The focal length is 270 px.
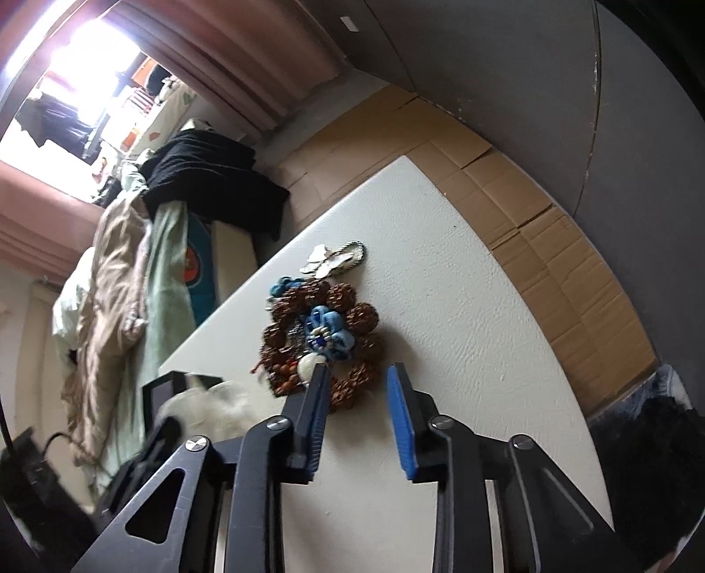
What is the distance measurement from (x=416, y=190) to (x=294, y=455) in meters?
0.182

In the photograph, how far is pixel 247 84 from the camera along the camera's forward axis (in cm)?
94.8

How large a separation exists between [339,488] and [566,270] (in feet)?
1.983

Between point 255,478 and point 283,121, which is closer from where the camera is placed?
point 255,478

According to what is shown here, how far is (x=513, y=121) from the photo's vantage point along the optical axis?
0.447m

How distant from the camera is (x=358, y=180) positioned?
84.5 centimetres

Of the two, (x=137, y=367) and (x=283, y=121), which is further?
(x=283, y=121)

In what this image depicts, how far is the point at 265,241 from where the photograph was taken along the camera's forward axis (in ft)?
3.262

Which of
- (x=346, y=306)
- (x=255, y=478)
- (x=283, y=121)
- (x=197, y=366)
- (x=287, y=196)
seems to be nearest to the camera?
(x=255, y=478)

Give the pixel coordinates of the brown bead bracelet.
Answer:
[352, 388]

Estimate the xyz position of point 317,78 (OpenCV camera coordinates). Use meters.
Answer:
(-0.213, -1.218, 1.089)

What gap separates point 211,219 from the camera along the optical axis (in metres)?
0.726

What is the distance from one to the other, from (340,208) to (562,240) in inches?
22.07

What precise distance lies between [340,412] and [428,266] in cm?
11.2

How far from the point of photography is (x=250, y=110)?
3.520ft

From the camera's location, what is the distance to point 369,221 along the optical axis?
0.652 ft

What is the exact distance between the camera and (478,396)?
131 millimetres

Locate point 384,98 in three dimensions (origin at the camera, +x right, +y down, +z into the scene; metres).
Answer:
(0.120, -0.873, 0.917)
